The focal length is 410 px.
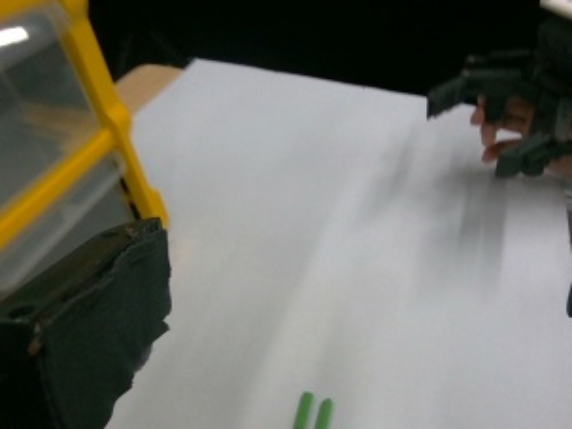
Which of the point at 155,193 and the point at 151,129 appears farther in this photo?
the point at 151,129

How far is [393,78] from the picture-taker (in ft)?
3.329

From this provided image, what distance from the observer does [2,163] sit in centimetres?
23.1

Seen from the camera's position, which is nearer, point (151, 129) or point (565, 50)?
point (565, 50)

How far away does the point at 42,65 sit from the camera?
23.7 cm

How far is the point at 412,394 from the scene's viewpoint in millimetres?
272

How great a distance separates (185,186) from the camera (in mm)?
424

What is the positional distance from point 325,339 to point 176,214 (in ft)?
0.611

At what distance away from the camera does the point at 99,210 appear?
306 mm

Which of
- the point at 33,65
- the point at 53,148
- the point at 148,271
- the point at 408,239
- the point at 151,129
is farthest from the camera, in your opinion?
the point at 151,129

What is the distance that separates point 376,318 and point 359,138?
0.757 ft

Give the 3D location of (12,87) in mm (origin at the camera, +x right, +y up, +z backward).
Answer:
(-139, 65, -226)

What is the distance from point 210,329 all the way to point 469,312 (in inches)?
7.94

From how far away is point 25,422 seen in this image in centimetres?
6.2

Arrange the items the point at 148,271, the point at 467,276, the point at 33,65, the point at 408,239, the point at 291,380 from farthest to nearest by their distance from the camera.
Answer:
the point at 408,239, the point at 467,276, the point at 291,380, the point at 33,65, the point at 148,271

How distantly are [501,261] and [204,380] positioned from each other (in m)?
0.261

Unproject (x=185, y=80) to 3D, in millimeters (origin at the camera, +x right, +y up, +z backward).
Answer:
(-132, 180, -568)

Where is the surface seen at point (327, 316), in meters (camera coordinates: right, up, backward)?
(0.033, -0.079, -0.316)

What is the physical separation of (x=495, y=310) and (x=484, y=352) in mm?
40

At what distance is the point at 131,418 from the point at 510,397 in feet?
0.834

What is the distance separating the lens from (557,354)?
282 millimetres

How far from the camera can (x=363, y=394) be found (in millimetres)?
274

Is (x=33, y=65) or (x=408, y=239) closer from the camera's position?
(x=33, y=65)
